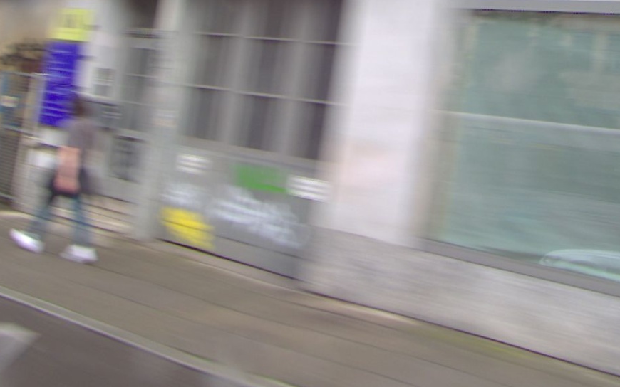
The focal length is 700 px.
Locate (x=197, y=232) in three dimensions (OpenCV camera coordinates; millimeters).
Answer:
(-1251, 422, 8204)

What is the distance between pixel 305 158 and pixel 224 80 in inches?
56.3

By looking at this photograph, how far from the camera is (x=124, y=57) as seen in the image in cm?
947

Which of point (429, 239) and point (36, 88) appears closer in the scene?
point (429, 239)

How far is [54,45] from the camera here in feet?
38.4

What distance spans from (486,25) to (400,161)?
1383 millimetres

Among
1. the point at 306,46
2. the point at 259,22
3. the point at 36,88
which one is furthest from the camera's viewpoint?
the point at 36,88

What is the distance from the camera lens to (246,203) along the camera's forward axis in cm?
777

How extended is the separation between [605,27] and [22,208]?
7.56 metres

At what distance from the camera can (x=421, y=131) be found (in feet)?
20.3

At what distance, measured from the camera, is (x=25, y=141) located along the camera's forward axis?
10062 millimetres

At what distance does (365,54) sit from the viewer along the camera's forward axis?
6592 millimetres

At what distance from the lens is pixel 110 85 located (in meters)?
9.47

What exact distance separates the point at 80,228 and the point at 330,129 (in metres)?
2.67

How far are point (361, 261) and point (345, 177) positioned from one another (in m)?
0.78

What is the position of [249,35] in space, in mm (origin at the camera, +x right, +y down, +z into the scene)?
(-658, -1712, 7888)

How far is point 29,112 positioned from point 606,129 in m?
9.16

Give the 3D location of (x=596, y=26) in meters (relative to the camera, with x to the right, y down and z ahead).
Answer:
(2.28, -1.28, 5.35)

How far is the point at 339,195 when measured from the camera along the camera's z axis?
263 inches

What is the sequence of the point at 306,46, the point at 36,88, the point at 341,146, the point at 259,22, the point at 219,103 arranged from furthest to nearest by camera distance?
the point at 36,88 → the point at 219,103 → the point at 259,22 → the point at 306,46 → the point at 341,146

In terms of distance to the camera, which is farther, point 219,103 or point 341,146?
point 219,103

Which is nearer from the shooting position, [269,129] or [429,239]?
[429,239]

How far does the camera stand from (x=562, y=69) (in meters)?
5.48
